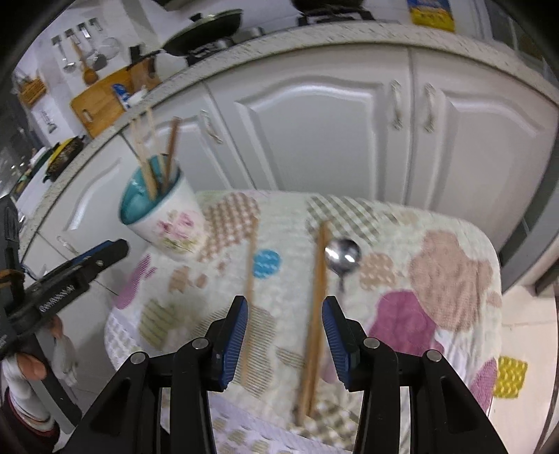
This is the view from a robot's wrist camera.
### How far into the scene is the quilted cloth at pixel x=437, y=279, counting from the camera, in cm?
about 19 cm

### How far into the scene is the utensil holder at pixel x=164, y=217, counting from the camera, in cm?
about 25 cm

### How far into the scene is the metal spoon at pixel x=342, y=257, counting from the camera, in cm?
about 24 cm

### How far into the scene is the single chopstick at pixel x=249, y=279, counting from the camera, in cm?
about 27 cm

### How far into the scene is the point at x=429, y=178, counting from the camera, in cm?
about 42 cm

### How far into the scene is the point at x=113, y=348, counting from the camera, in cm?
about 26 cm

